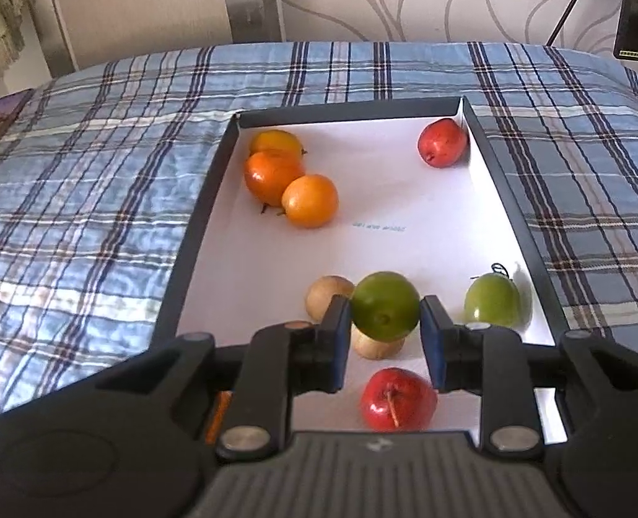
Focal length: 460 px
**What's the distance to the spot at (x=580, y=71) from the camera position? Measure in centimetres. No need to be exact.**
It's 38 centimetres away.

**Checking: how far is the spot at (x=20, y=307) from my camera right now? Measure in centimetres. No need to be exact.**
I'd say 27 centimetres.

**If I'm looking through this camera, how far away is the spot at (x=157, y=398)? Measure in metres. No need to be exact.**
Approximately 0.07 metres.

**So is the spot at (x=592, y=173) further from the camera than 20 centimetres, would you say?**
yes

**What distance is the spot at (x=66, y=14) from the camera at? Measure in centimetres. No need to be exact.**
55 centimetres.

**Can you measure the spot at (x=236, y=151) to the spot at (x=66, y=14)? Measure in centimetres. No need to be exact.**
49 centimetres

